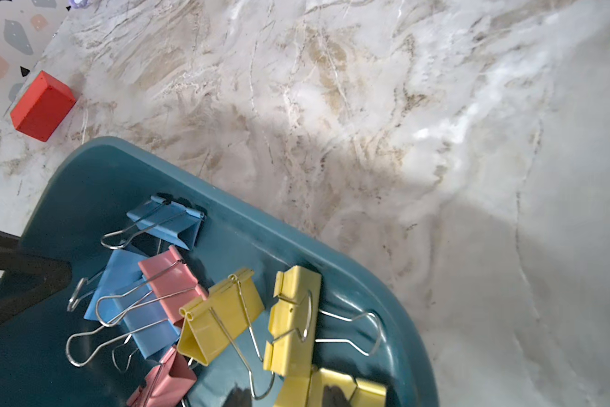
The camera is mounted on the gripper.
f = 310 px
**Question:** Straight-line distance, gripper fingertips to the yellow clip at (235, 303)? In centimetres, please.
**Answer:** About 8.0 cm

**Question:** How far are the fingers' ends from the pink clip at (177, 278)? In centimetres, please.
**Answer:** About 13.3 cm

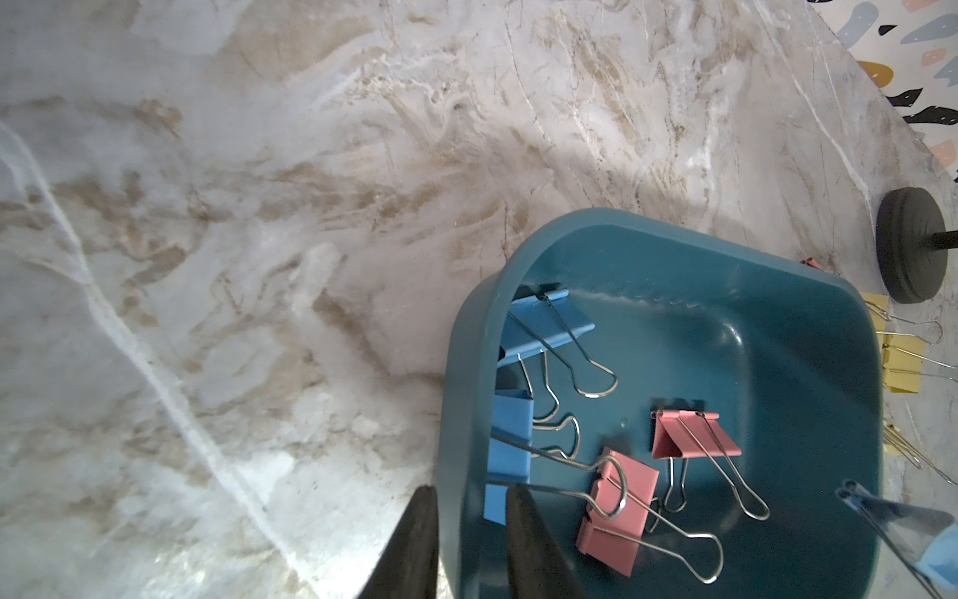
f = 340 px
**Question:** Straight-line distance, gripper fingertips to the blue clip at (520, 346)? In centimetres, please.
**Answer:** About 6.9 cm

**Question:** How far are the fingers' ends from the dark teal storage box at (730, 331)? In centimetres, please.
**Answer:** About 22.0 cm

